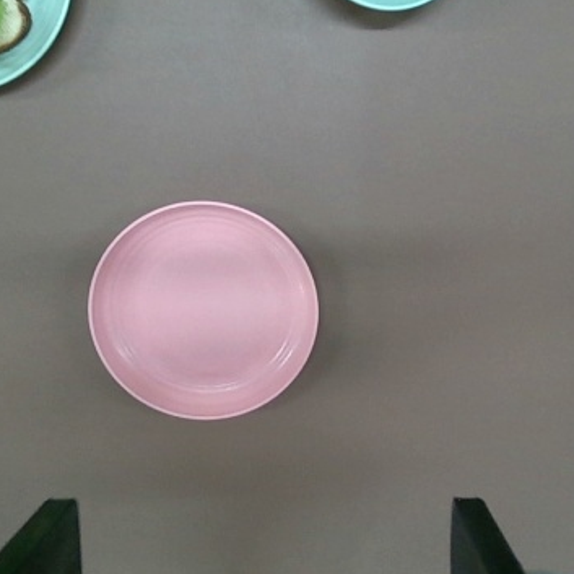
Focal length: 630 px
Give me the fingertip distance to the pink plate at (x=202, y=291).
Around 41.1 centimeters
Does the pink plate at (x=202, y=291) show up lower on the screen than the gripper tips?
No
